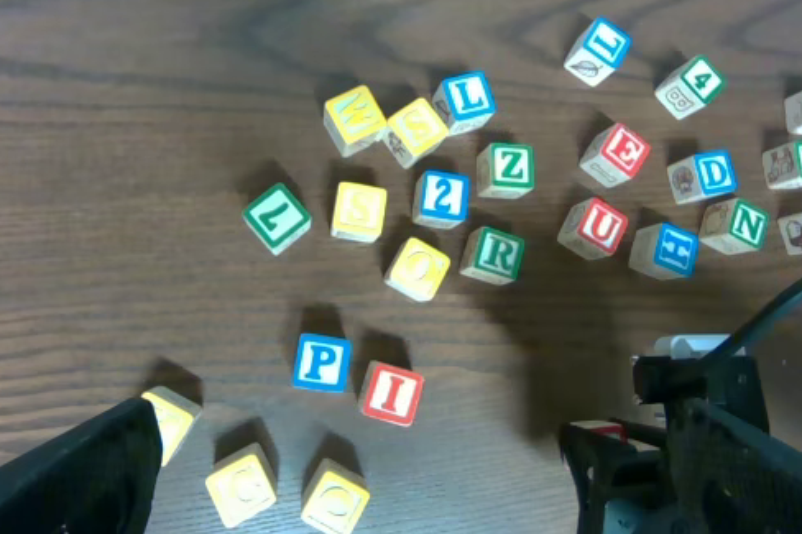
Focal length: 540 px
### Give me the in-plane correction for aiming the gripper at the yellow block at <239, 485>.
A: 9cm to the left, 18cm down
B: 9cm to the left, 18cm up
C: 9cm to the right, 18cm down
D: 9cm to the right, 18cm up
A

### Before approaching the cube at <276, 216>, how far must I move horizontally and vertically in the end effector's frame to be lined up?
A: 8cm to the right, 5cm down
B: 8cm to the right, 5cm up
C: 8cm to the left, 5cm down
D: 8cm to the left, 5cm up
C

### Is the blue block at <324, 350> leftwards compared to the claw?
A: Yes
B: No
A

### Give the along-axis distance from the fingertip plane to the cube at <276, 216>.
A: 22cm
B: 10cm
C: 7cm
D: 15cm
A

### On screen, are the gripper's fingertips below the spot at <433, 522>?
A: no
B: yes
A

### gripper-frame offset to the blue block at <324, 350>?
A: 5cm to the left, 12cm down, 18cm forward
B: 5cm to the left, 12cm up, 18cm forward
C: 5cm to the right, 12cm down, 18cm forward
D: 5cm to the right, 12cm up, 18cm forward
A

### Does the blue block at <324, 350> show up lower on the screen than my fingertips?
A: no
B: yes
A

